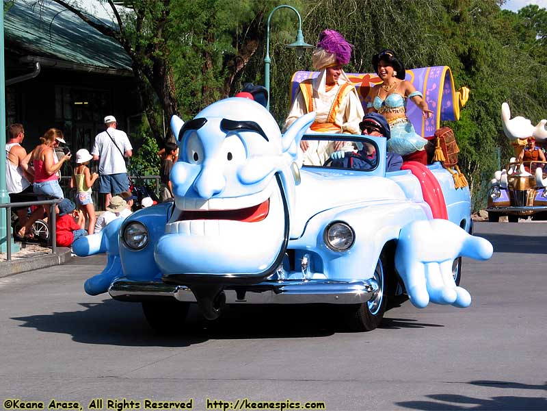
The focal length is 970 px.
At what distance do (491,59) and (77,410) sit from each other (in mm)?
31161

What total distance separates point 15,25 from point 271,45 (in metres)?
8.77

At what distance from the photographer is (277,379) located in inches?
235

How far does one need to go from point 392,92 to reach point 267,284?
4371 millimetres

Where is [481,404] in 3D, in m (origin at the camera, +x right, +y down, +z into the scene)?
(1.13, 1.08, 5.30)

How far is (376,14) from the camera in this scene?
91.6 feet

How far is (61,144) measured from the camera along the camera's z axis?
21.7m

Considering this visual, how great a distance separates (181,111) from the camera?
2309 centimetres

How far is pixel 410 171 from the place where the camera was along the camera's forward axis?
9164 mm

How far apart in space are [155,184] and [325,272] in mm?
16344

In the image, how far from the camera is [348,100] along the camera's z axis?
1023 centimetres

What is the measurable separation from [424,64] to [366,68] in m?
1.65

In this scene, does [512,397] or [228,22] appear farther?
[228,22]

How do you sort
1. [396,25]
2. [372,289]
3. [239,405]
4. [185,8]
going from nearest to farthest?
[239,405], [372,289], [185,8], [396,25]

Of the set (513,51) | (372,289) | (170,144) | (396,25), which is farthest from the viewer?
(513,51)

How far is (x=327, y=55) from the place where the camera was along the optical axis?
10.3 meters

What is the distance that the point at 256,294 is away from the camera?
23.1 feet

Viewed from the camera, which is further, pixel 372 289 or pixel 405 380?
pixel 372 289

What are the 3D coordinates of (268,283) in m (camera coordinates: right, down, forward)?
(-0.04, 0.57, 7.06)

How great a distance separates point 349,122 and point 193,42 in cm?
1088

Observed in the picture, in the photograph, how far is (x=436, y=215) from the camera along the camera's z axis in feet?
29.7

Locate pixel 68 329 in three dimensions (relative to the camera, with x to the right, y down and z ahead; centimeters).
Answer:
(-172, 104, 819)

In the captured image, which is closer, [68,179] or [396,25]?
[68,179]
